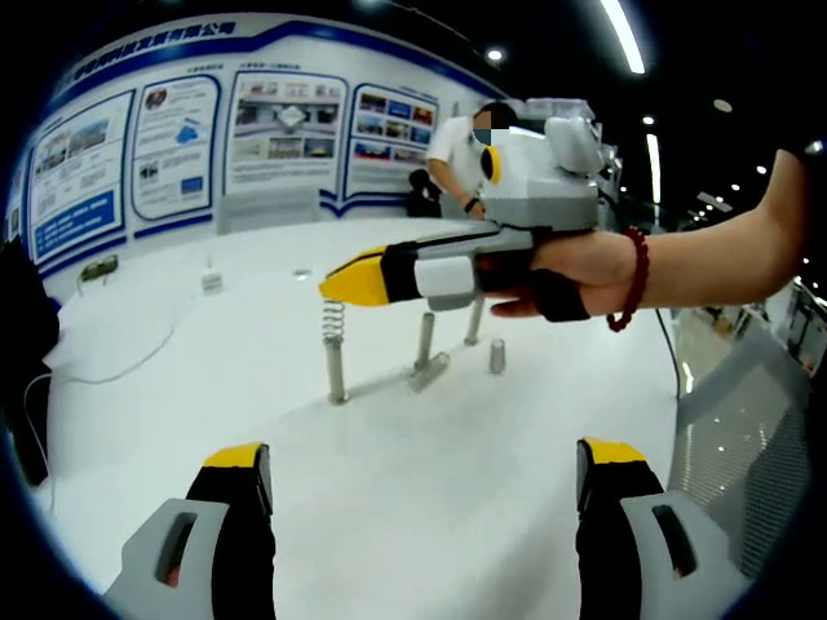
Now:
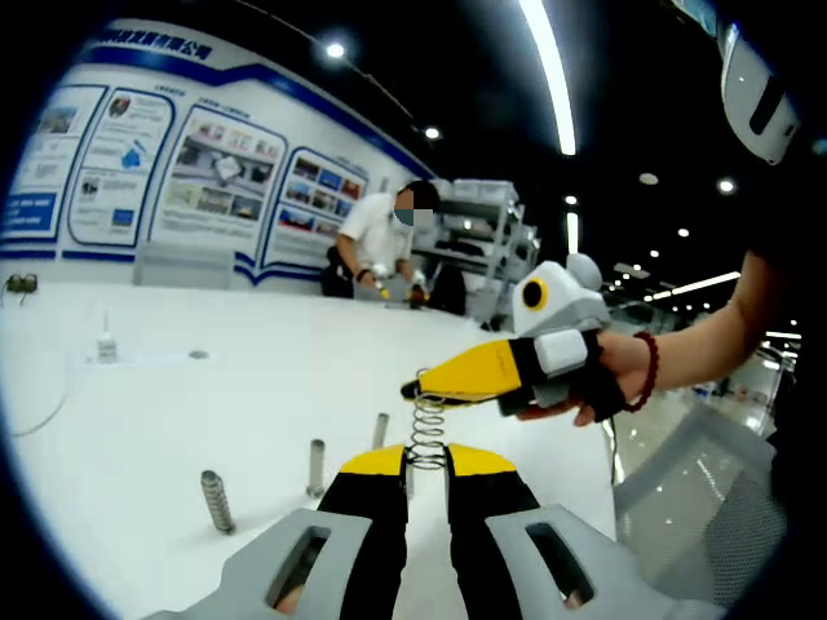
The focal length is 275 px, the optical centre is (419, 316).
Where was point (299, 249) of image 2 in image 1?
[379, 178]
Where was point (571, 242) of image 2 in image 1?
[653, 163]
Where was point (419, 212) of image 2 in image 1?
[496, 132]
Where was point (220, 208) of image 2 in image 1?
[292, 153]
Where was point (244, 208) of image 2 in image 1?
[317, 148]
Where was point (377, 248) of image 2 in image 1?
[465, 168]
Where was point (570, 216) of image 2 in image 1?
[649, 137]
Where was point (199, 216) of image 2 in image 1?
[272, 164]
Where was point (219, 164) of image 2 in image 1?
[281, 115]
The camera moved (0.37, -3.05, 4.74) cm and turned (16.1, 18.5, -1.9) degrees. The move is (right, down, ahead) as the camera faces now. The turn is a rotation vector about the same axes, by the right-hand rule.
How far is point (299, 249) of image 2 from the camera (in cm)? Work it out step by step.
In image 1: (379, 178)
Lens distortion: too large to triangulate
Depth: about 228.7 cm
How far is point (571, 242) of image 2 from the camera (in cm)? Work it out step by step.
In image 1: (653, 163)
Lens distortion: too large to triangulate
Depth: about 471.8 cm
